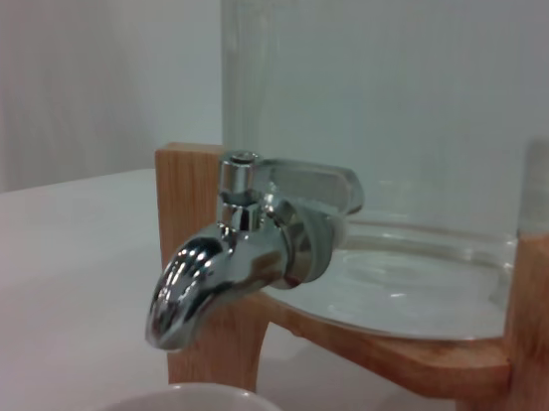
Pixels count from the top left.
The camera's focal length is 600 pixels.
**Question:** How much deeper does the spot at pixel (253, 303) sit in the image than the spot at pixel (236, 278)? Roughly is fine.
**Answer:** About 2in.

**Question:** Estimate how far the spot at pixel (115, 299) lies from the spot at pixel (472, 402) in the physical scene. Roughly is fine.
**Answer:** About 11in.

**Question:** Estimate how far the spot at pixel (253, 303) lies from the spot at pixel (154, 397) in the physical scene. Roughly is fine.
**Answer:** About 2in.

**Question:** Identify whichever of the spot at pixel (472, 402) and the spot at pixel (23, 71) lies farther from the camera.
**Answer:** The spot at pixel (23, 71).

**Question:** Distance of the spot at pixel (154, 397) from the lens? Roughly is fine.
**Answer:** About 8in.

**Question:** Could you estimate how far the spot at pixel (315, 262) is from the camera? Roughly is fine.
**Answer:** About 8in.

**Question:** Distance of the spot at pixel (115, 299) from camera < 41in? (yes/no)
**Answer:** Yes.

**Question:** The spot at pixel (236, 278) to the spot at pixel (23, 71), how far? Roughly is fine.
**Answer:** About 37in.

